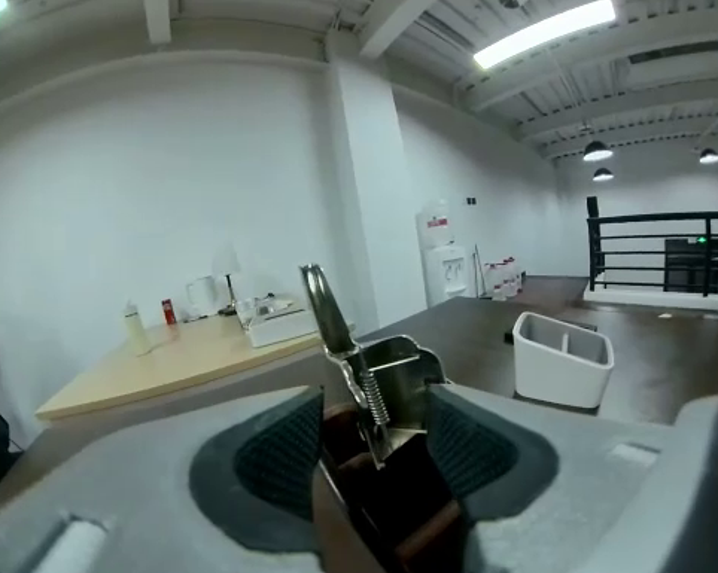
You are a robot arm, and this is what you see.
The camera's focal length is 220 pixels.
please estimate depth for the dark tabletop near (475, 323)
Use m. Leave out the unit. 0.49
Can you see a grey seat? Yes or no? No.
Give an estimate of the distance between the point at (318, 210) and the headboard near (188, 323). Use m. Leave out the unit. No headboard in view.
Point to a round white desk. Not in frame.
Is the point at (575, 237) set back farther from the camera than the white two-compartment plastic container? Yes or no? Yes.
